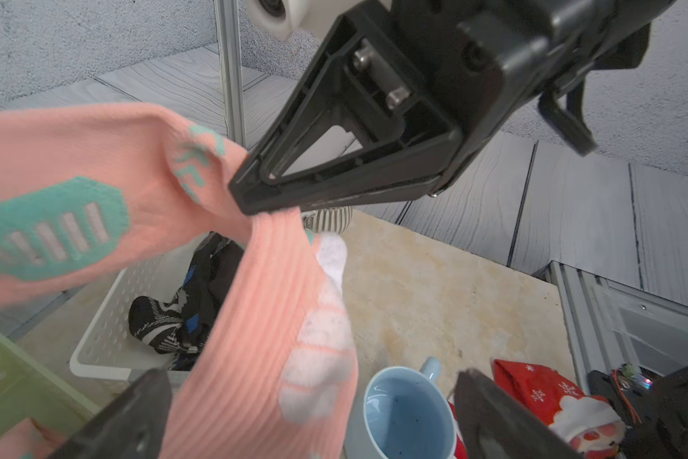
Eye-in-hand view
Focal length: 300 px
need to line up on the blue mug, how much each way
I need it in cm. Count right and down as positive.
10.9, 26.3
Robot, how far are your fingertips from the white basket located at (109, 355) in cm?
37.4
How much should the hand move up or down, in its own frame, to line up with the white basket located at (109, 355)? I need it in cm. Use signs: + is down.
22.2
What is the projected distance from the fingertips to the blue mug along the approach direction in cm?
13.3
